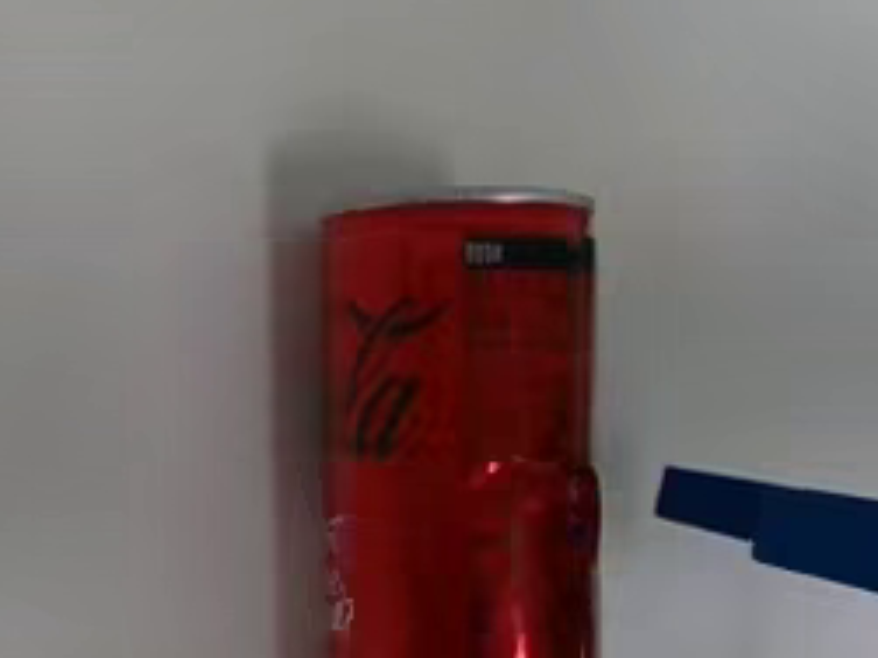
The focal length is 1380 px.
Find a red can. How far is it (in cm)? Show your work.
Location: (459, 498)
Edge pixels: (325, 485), (595, 481)
Apparent size = √((595 − 325)² + (485 − 481)²) = 270 px
Physical size ≈ 5.0 cm
Depth = focal length × physical size / apparent size = 1380 × 5.0 / 270 = 25.6 cm
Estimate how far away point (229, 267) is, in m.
0.267
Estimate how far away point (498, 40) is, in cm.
31.3
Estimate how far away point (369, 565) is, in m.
0.253
